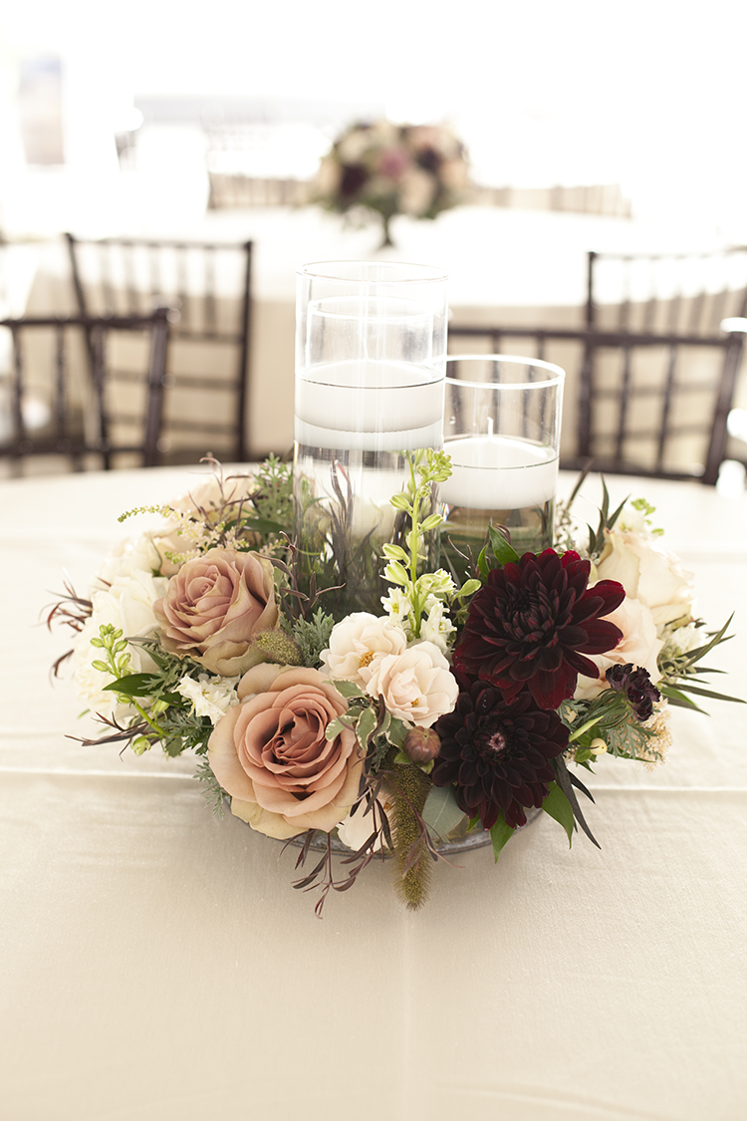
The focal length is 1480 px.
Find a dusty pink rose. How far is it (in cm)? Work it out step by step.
Pixel: (287, 752)
Edge pixels: (269, 665), (300, 831)
Size in the image = sqrt((300 - 269)^2 + (831 - 665)^2) = 169 px
Physical size ≈ 10.4 cm
Depth = focal length * physical size / size in the image = 1480 * 10.4 / 169 = 91.1 cm
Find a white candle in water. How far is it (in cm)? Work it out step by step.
Pixel: (370, 407)
Edge pixels: (296, 407), (442, 407)
Size in the image = 442 - 296 = 146 px
Physical size ≈ 9.5 cm
Depth = focal length * physical size / size in the image = 1480 * 9.5 / 146 = 96.3 cm
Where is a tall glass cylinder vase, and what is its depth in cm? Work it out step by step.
Pixel: (361, 416)
Edge pixels: (338, 615), (380, 261)
Size in the image = sqrt((380 - 338)^2 + (615 - 261)^2) = 356 px
Physical size ≈ 23.1 cm
Depth = focal length * physical size / size in the image = 1480 * 23.1 / 356 = 96.0 cm
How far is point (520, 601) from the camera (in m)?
0.912
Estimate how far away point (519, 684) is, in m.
0.905
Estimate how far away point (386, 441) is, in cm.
95.5
